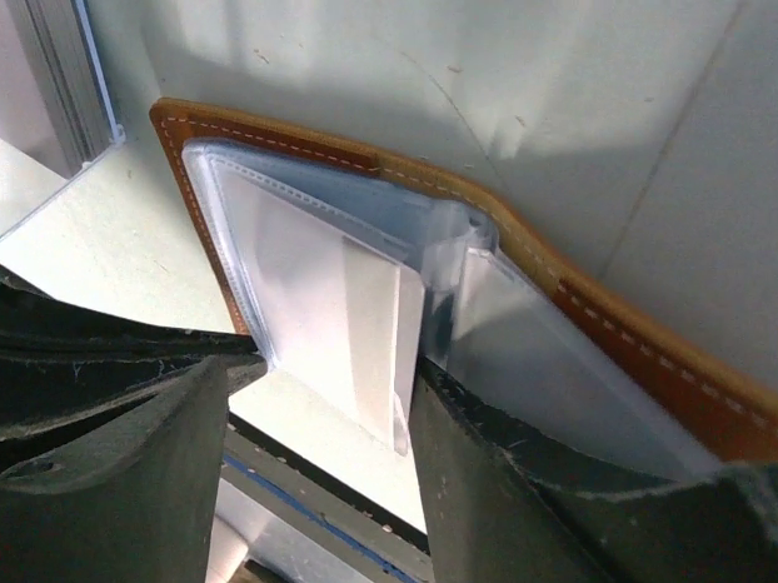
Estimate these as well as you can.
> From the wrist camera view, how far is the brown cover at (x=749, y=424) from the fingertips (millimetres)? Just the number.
95
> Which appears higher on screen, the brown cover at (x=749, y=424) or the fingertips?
the fingertips
